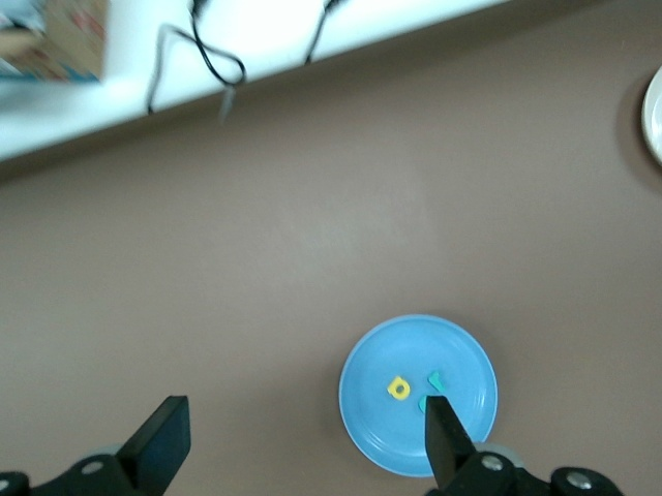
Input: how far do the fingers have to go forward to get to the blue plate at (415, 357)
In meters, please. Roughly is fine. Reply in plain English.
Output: The forward distance from the fingertips along the approach axis to the blue plate at (415, 357) is 0.35 meters.
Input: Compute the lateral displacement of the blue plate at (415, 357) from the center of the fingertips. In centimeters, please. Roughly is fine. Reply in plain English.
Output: The lateral move that lines the hand up with the blue plate at (415, 357) is 11 centimeters to the right.
